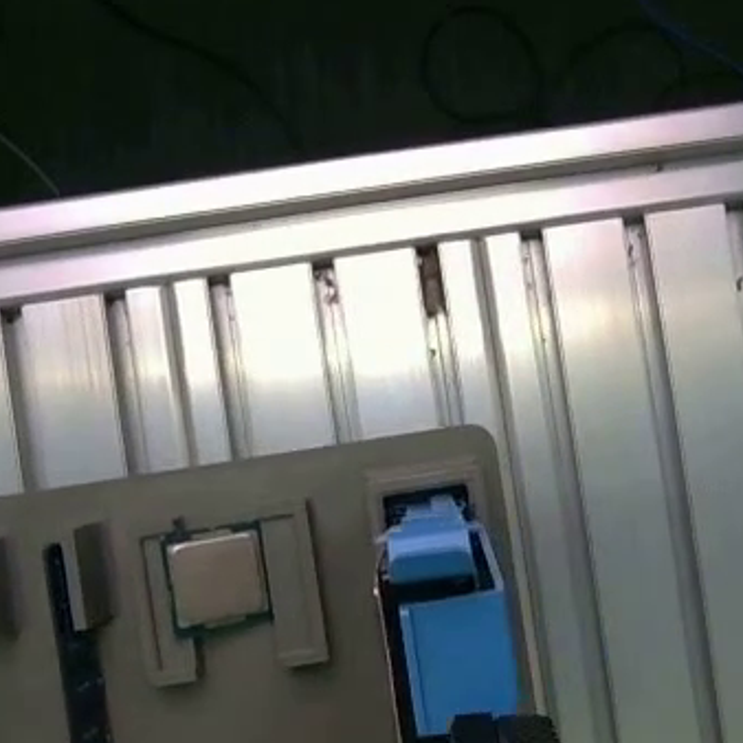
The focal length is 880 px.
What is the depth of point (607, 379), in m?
0.33
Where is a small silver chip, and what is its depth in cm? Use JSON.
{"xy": [214, 572], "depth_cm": 31.1}
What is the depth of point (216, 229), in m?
0.33
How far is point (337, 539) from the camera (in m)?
0.32
